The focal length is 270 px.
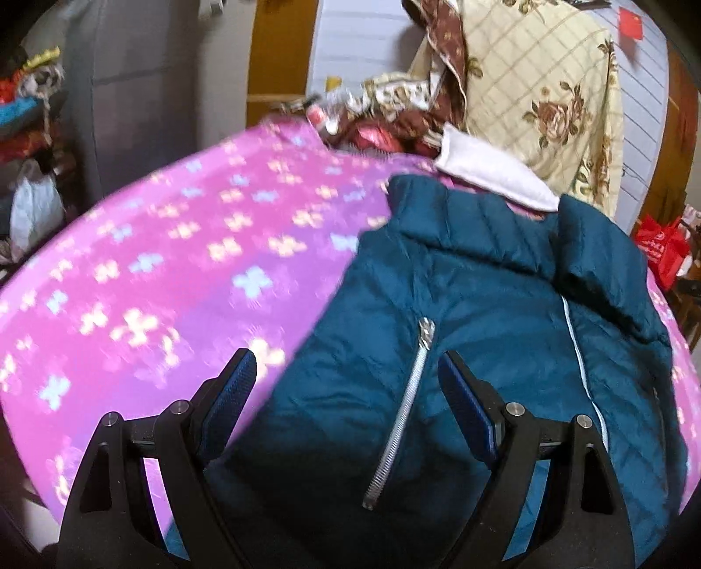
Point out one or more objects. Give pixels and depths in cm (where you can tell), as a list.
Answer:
- teal quilted jacket (504, 315): 20.5 cm
- pink flowered sheet (175, 263): 25.1 cm
- white pillow (486, 175): 57.8 cm
- red bag (662, 250)
- grey wardrobe (145, 79)
- cream rose-print quilt (543, 96)

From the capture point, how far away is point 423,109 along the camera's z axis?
0.755 m

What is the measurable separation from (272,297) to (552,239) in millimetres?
380

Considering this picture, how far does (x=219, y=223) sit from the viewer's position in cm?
32.1

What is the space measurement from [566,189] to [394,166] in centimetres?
73.8

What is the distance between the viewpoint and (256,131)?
2.233ft

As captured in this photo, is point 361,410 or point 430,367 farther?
point 430,367

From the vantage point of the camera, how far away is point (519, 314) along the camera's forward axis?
21.0 centimetres

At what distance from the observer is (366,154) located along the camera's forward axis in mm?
766

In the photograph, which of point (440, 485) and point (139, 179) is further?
point (139, 179)

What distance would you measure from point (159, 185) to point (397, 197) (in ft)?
1.436

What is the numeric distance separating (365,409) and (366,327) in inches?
2.34

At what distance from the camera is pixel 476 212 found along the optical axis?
0.329 m

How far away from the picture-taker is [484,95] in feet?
2.276

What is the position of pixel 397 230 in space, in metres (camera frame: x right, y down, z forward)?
(0.054, -0.060, 0.279)

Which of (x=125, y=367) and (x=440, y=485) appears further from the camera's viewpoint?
(x=125, y=367)

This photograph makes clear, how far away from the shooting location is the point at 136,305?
0.198 m

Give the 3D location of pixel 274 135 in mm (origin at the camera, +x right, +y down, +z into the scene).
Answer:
(-215, -451, 700)
